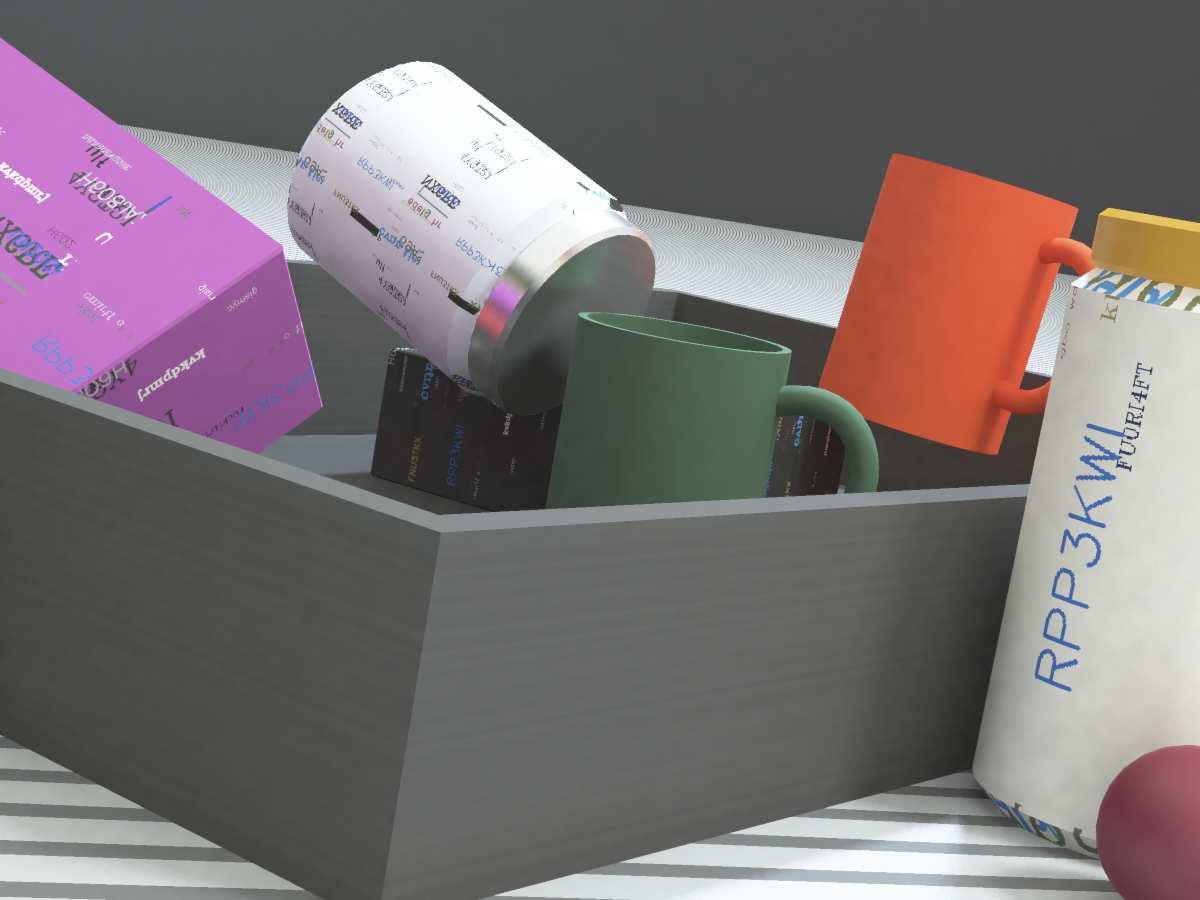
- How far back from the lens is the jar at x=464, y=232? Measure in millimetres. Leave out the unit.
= 728
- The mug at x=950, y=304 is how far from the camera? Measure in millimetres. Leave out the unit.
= 845
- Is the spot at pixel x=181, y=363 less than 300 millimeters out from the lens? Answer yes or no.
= no
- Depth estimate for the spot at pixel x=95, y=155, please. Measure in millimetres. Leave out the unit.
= 581
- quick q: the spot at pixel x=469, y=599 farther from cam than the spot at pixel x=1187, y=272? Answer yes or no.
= no
